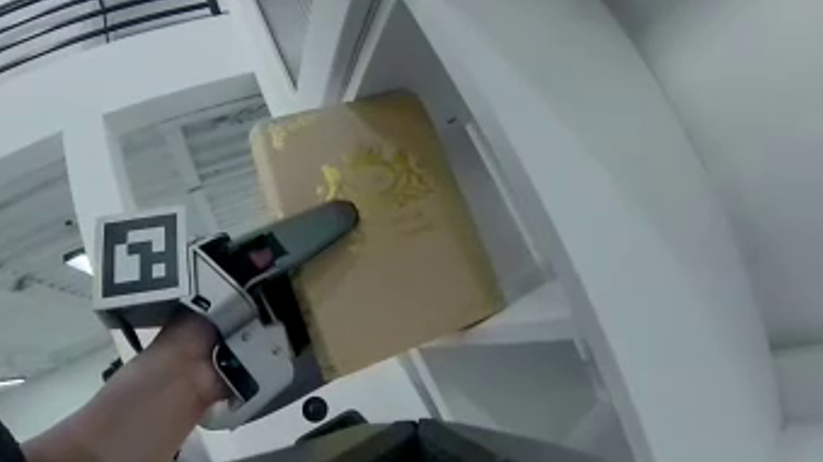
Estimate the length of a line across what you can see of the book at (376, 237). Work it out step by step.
Real size ≈ 21.4 cm
Opposite edges: (331, 108), (415, 345)
Size in the image = √((415 − 331)² + (345 − 108)²) = 251 px
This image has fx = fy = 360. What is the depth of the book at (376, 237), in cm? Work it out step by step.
Depth = focal length × real size / size in the image = 360 × 21.4 / 251 = 30.7 cm
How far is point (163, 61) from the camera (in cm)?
149.2
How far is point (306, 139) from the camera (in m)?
0.294
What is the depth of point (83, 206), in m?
1.202
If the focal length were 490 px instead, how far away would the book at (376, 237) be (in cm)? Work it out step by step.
Depth = focal length × real size / size in the image = 490 × 21.4 / 251 = 41.8 cm
